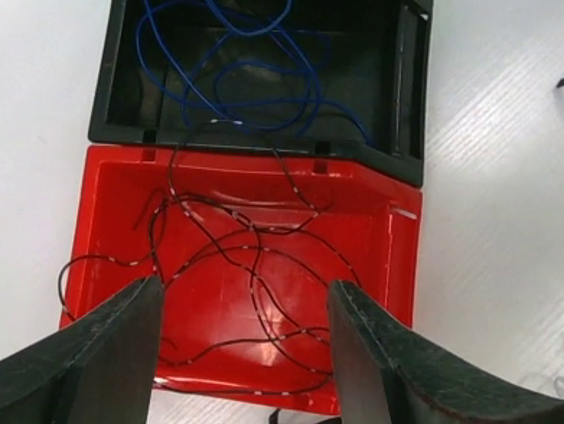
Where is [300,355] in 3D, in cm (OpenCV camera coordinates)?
(1.1, 8.6, 33.8)

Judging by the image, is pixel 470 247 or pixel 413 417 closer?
pixel 413 417

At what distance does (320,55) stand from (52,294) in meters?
0.24

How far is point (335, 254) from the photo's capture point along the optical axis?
0.35m

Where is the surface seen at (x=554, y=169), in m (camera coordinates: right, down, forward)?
(0.166, -0.026, 0.348)

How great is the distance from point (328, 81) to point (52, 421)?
12.78 inches

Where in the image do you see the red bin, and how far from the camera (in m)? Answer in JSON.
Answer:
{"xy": [398, 292], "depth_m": 0.305}

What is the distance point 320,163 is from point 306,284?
9.4cm

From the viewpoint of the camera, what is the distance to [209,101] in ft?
1.23

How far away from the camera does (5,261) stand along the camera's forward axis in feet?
1.22

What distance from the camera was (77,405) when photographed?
0.08 m

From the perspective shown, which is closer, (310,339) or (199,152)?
(199,152)

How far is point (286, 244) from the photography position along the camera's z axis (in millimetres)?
353

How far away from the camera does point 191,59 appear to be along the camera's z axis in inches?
14.99

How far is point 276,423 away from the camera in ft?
1.09

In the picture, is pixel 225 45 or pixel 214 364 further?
pixel 225 45

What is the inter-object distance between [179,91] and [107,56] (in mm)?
72

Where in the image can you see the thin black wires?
[232,251]

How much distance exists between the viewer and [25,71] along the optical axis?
397 millimetres
